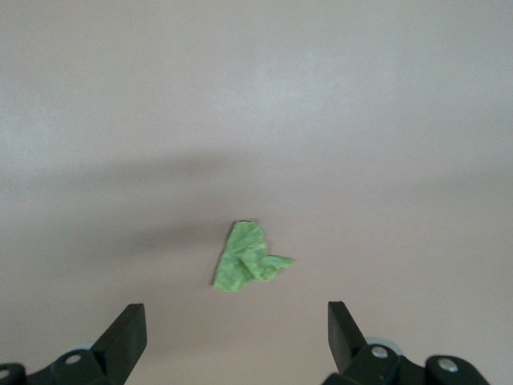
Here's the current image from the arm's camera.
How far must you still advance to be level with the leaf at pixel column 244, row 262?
11.5 inches
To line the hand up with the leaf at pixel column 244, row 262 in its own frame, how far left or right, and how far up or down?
left by 0.3 inches, down by 3.0 inches
